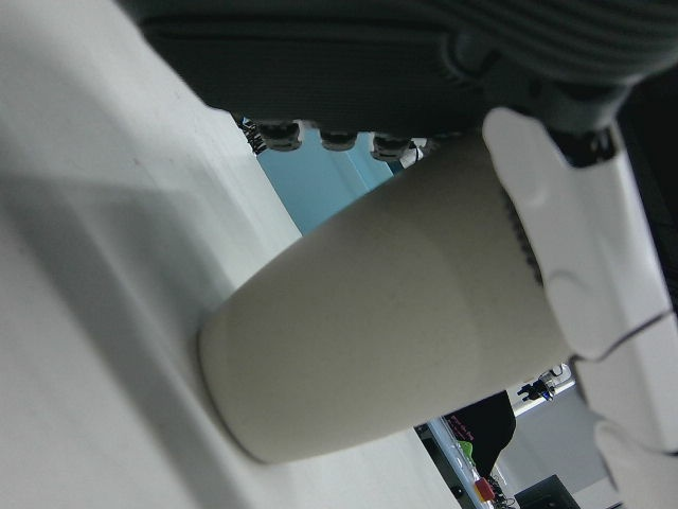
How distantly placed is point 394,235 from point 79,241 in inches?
3.16

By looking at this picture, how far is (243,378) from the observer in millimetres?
135

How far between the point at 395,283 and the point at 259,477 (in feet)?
0.265

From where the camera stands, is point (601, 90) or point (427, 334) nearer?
point (601, 90)

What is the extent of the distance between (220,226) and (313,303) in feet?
0.468

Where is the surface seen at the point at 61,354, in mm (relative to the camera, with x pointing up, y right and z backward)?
(-21, -56, -98)

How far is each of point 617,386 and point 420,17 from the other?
67 mm

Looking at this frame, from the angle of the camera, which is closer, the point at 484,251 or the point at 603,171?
the point at 603,171

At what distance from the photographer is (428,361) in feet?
0.368

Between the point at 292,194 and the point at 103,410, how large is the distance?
19.21 inches

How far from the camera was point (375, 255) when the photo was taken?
11.4cm

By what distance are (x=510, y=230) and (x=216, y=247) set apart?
0.154m

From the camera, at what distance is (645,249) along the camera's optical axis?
0.075 meters

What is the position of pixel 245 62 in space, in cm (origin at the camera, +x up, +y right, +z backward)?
(3.2, -1.6, -8.1)

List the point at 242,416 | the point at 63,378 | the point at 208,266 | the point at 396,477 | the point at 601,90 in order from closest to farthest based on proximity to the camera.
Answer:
the point at 601,90
the point at 63,378
the point at 242,416
the point at 208,266
the point at 396,477

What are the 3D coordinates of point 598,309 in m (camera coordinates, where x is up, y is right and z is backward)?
(-0.009, 0.041, -0.078)

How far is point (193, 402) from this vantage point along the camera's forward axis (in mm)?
136

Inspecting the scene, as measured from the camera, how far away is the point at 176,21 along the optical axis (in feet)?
0.248

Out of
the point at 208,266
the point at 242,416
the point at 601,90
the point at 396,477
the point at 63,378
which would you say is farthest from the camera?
the point at 396,477

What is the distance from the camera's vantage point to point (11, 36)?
14.8 cm

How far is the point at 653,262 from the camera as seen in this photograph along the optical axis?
76mm

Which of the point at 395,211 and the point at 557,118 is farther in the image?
the point at 395,211

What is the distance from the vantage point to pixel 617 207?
7.2cm
